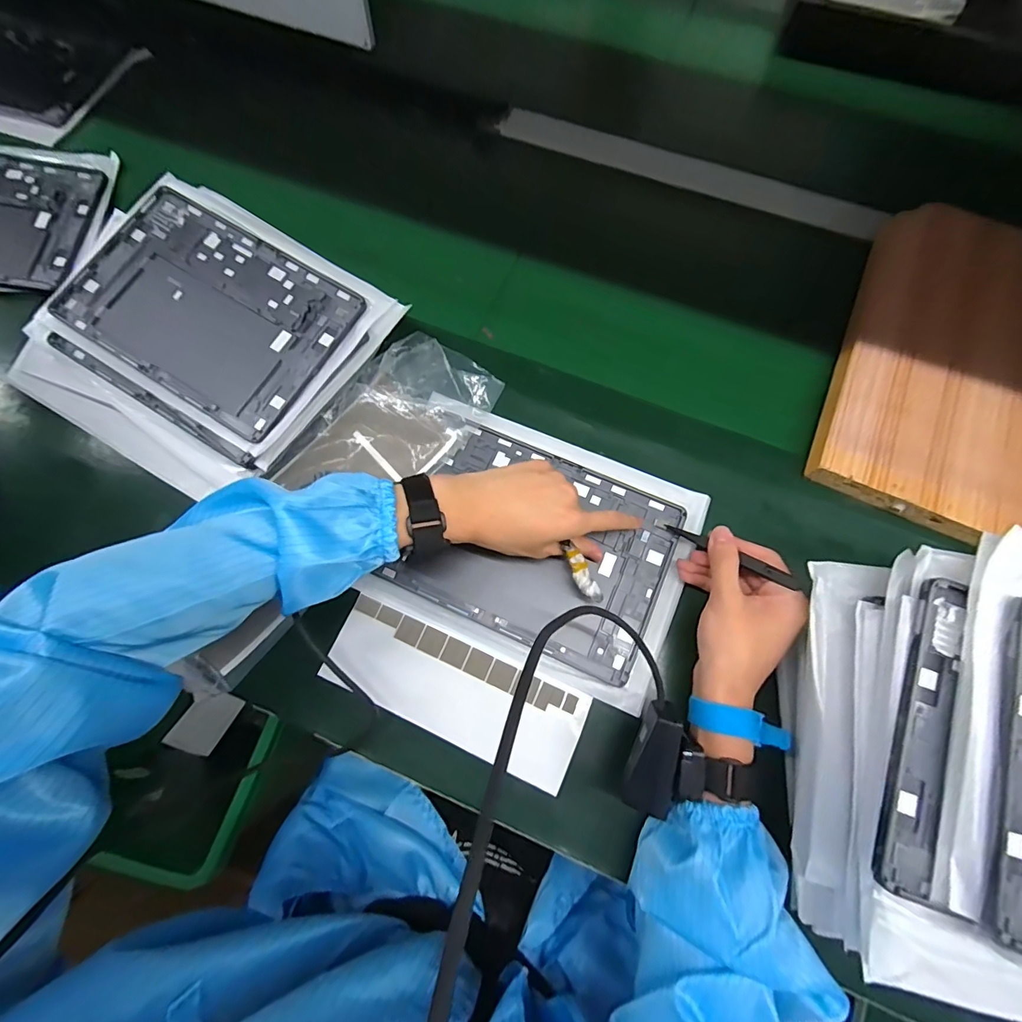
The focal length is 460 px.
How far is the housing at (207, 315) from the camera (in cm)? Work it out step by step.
Edge pixels: (104, 246), (313, 377)
True span parallel to the image plane ≈ 23.4 cm
Span in the image = √((313 − 104)² + (377 − 246)²) = 247 px
Distance = focal length × true span / span in the image = 460 × 23.4 / 247 = 43.6 cm
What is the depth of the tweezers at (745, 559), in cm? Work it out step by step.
Edge pixels: (661, 527), (803, 588)
True span parallel to the image plane ≈ 12.6 cm
Span in the image = √((803 − 661)² + (588 − 527)²) = 155 px
Distance = focal length × true span / span in the image = 460 × 12.6 / 155 = 37.4 cm
